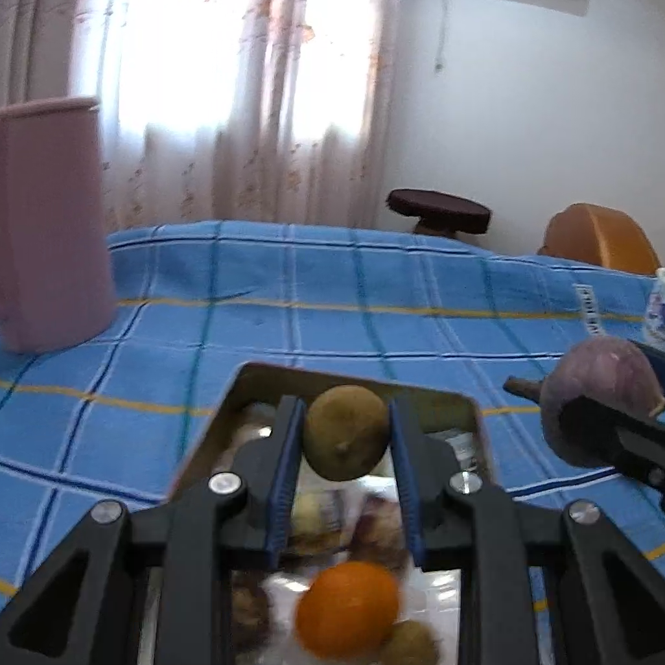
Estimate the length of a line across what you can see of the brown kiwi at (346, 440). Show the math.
True size ≈ 2.8 cm
Opposite edges: (346, 384), (346, 481)
Apparent size = 481 − 384 = 97 px
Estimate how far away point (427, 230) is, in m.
2.149
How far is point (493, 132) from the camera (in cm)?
224.4
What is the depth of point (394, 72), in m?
2.318
